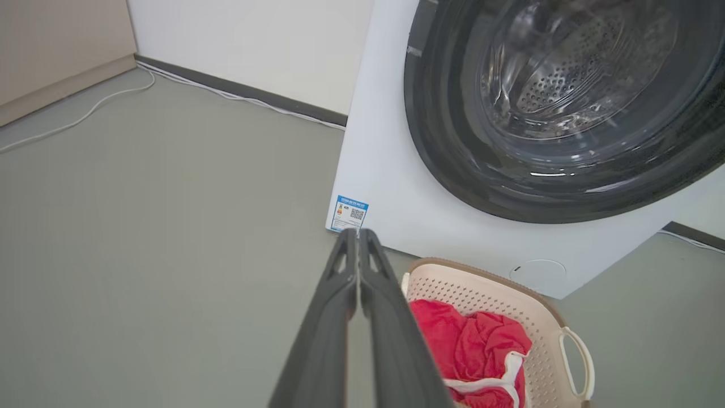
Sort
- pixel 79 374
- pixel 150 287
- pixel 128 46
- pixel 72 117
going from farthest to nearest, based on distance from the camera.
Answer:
1. pixel 128 46
2. pixel 72 117
3. pixel 150 287
4. pixel 79 374

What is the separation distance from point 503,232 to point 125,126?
3.682 ft

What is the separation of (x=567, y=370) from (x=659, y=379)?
1.553 ft

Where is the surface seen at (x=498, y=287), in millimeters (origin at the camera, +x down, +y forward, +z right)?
(143, 556, 275)

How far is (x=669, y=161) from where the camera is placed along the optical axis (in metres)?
0.419

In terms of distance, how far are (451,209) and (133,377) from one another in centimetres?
63.2

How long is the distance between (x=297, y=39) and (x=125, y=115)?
62.9 cm

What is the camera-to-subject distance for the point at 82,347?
0.430 m

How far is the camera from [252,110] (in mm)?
1112

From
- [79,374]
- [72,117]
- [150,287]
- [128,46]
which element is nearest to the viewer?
[79,374]

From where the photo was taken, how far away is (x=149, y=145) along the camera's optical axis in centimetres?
81.2

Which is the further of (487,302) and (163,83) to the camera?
(163,83)

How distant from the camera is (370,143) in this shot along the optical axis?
53.3 centimetres

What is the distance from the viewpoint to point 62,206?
1.967 feet

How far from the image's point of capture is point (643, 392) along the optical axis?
0.603 meters

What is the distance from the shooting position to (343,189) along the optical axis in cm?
62.6

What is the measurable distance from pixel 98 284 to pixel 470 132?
73.1 centimetres

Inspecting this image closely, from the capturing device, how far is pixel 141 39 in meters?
1.109

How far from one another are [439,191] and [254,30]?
934 mm

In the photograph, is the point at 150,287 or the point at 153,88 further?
the point at 153,88

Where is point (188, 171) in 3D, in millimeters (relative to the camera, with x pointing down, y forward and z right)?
(-125, 775, -486)

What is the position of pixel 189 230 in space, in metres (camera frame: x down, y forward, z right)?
(0.033, 0.646, -0.401)

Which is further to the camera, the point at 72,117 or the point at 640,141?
the point at 72,117
